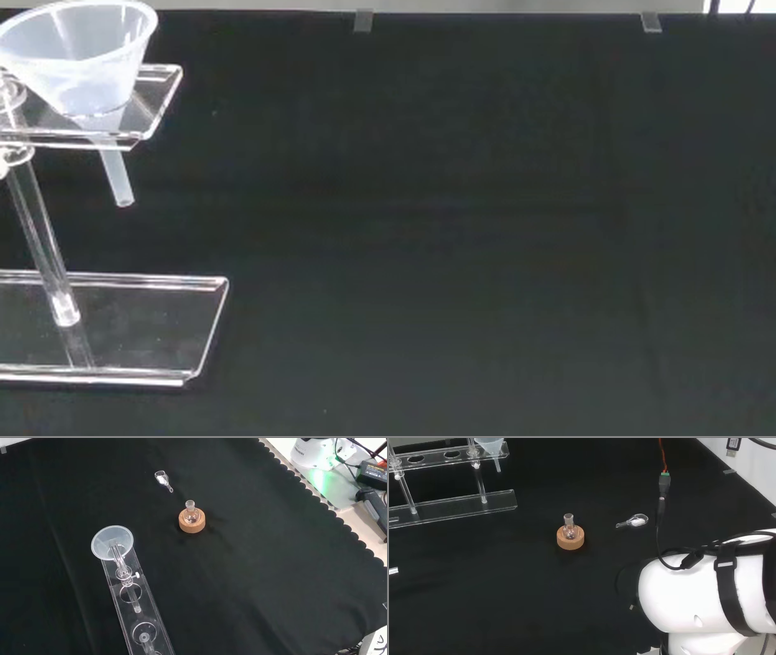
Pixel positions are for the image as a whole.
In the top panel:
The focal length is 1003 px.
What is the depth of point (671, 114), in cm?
92.2
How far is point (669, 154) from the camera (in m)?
0.87
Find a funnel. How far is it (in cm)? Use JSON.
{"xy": [76, 48], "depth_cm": 56.6}
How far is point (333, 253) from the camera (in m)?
0.76
